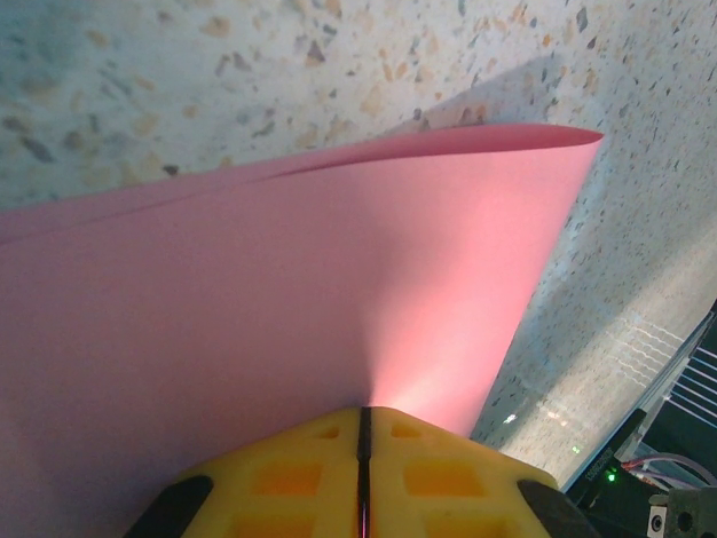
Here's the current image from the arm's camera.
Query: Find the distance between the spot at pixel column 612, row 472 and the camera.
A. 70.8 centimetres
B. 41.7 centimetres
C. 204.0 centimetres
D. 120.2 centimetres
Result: B. 41.7 centimetres
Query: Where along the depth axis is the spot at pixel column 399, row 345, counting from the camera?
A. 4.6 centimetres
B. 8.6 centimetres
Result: B. 8.6 centimetres
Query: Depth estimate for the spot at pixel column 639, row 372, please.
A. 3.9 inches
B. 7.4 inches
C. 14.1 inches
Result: C. 14.1 inches
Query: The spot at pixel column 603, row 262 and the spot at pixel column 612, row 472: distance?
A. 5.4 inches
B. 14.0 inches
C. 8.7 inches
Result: B. 14.0 inches
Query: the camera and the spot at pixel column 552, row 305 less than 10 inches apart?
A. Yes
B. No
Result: A. Yes
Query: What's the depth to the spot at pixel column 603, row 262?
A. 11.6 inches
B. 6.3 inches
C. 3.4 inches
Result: B. 6.3 inches
